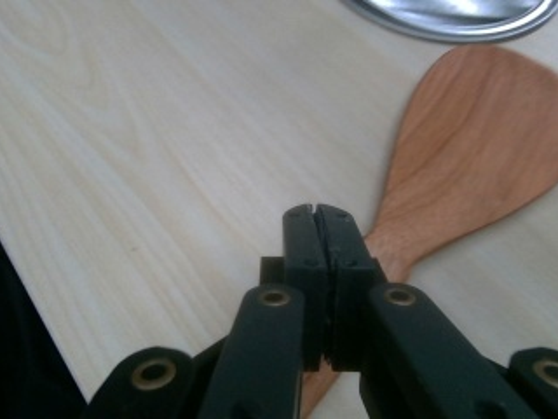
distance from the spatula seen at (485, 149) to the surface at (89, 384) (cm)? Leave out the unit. 18.0
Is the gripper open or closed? The gripper is closed.
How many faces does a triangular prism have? Five faces
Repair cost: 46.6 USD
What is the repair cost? 46.6 USD
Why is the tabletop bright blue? It isn't; it's pale wood-coloured.
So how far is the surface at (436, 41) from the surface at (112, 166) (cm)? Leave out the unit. 17.2
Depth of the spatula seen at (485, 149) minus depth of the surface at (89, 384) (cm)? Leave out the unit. 4.0
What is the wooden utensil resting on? The wooden utensil is lying on a light wood-grain surface.
